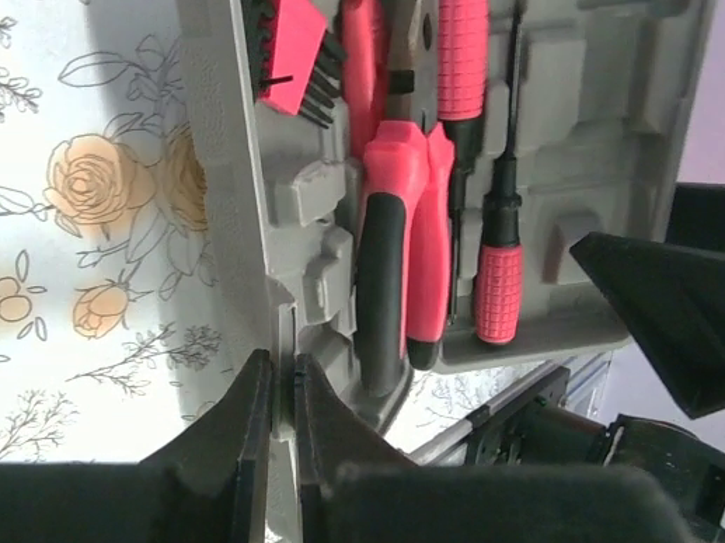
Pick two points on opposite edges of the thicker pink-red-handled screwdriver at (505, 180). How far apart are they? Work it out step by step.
Real size ≈ 16.1 cm
Edge pixels: (495, 344), (516, 1)
Apparent size = √((516 − 495)² + (344 − 1)²) = 344 px
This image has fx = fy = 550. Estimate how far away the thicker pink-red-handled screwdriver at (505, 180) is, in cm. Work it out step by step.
Distance from the camera = focal length × real size ÷ apparent size = 550 × 16.1 ÷ 344 = 25.7 cm
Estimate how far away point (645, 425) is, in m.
0.415
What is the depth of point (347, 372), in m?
0.230
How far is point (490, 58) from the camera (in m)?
0.233
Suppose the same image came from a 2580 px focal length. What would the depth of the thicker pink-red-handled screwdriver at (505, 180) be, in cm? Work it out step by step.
Distance from the camera = focal length × real size ÷ apparent size = 2580 × 16.1 ÷ 344 = 120.8 cm
